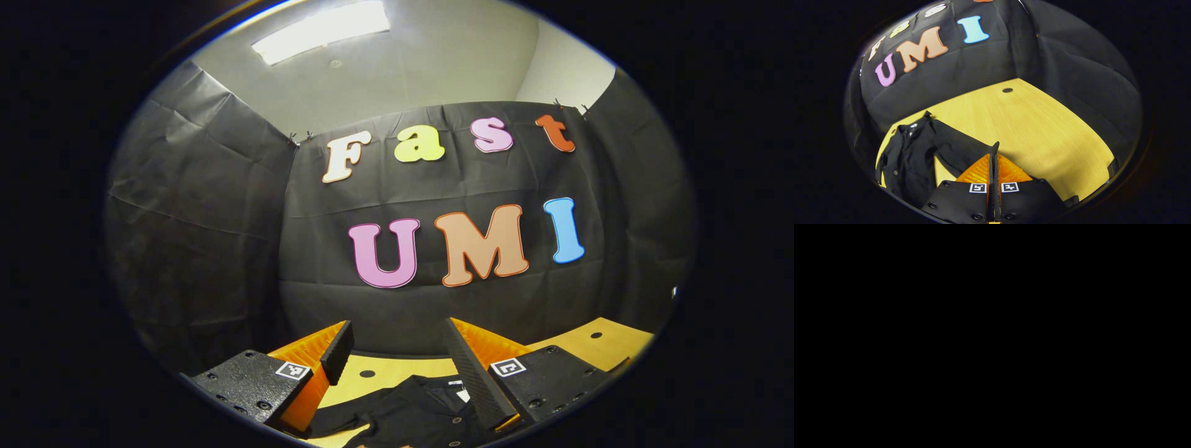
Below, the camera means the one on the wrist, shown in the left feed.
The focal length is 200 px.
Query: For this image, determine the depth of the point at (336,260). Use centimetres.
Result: 77.8 cm
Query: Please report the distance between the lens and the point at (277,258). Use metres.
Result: 0.839 m
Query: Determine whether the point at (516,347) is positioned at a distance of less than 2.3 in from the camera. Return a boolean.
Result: False
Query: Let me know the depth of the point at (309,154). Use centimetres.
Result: 102.7 cm
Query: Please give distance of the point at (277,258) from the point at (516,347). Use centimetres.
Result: 101.4 cm
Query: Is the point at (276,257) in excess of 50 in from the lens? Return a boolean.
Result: False
